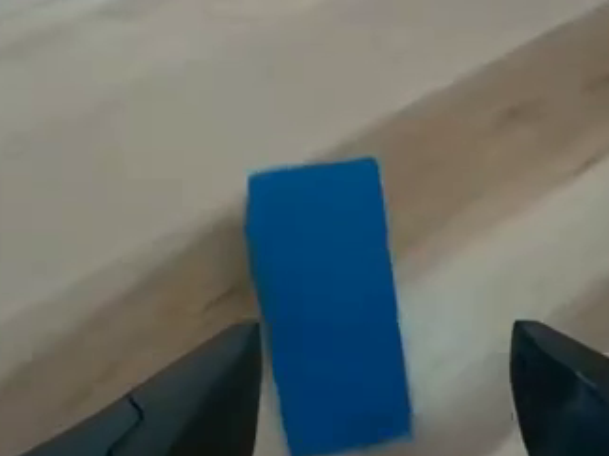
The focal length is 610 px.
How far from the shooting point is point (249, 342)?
95mm

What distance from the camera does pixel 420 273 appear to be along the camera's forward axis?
162mm

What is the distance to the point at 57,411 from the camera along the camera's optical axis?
13.8 centimetres

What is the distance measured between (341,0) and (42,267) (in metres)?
0.117

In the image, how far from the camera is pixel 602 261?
0.171 meters

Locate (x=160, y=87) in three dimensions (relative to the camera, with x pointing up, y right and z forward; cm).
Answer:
(3.9, -3.9, 17.1)

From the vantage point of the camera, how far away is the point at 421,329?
0.513 feet

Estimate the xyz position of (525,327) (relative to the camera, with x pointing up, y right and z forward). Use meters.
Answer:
(-0.017, 0.038, 0.101)

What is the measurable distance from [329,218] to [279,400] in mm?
45

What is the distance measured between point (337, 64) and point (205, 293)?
0.079 m

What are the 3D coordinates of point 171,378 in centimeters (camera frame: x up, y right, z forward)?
(-2.0, -1.7, 8.1)

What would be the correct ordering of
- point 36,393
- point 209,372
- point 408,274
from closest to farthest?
1. point 209,372
2. point 36,393
3. point 408,274

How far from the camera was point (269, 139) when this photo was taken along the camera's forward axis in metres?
0.170

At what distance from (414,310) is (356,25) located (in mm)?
90

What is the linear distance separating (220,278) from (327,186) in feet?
0.118

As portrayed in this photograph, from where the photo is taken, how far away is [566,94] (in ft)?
0.625

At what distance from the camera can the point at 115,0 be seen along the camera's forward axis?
179mm

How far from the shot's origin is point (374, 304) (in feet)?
0.470

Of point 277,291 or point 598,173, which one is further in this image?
point 598,173

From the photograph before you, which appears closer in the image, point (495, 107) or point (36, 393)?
point (36, 393)

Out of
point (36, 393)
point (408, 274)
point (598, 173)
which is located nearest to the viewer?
point (36, 393)

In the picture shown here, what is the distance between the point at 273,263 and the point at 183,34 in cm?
7.9

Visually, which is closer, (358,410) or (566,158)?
(358,410)
